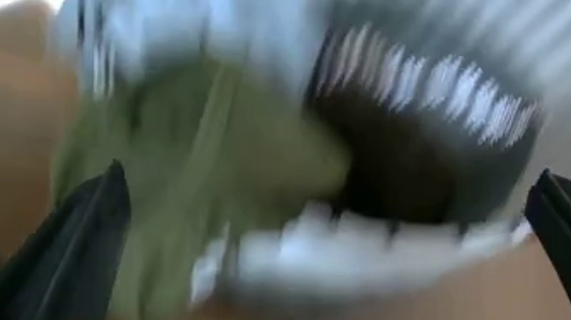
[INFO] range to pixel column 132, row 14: 38.1 centimeters.
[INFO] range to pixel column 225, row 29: 39.7 centimeters.
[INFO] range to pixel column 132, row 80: 37.7 centimeters.
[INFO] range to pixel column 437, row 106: 77.8 centimeters.
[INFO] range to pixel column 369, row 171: 85.3 centimeters.
